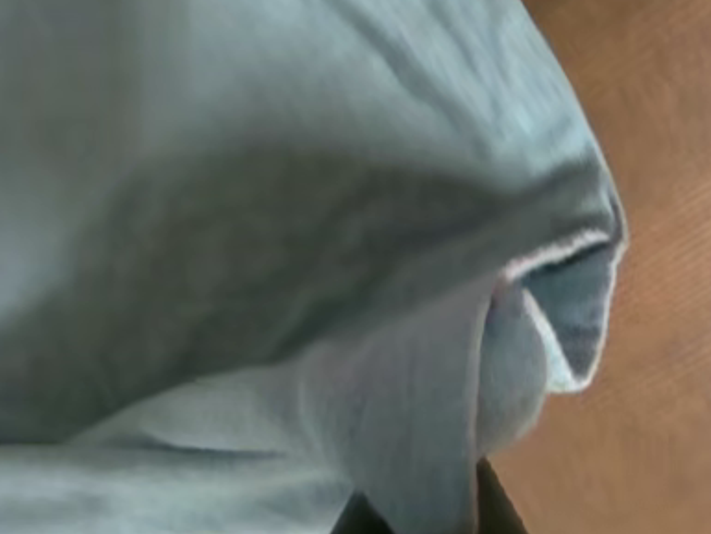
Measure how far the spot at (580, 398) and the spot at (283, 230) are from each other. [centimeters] Approximately 11.4 cm
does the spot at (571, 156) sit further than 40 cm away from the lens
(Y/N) N
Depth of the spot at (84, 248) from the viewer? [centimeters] Approximately 23.8 cm
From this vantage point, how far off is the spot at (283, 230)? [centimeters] Approximately 20.8 cm
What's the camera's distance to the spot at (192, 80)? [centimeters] Approximately 20.4 cm
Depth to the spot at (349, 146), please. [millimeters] Approximately 192 mm
